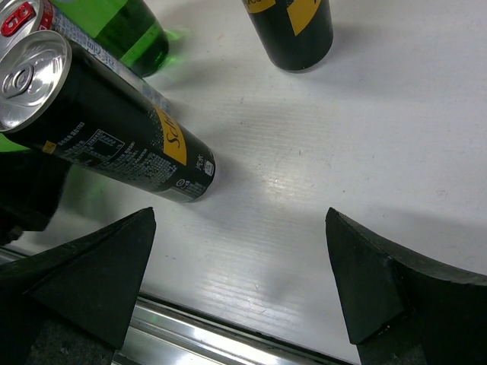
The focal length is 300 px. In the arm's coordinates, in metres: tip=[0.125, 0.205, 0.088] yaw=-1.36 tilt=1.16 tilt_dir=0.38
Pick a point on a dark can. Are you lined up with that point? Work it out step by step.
Dark can: pixel (68, 108)
Where the gripper would land, going straight down: (285, 232)
Gap right in the picture ≈ -0.059 m
Gap up in the picture ≈ 0.044 m
Picture right, in the arm's axes = (cos(yaw), sin(yaw)) = (cos(-1.36), sin(-1.36)) = (0.209, -0.978)
Picture up, in the arm's axes = (-sin(yaw), cos(yaw)) = (0.978, 0.209)
Move = gap right · picture right + gap up · picture up = -0.059 · (0.209, -0.978) + 0.044 · (0.978, 0.209) = (0.031, 0.067) m
Goal = tip + move = (0.125, 0.205) + (0.031, 0.067) = (0.156, 0.272) m
Distance to move = √(0.031² + 0.067²) = 0.074 m
Lined up (within 0.02 m)? 0.074 ≥ 0.02, so no
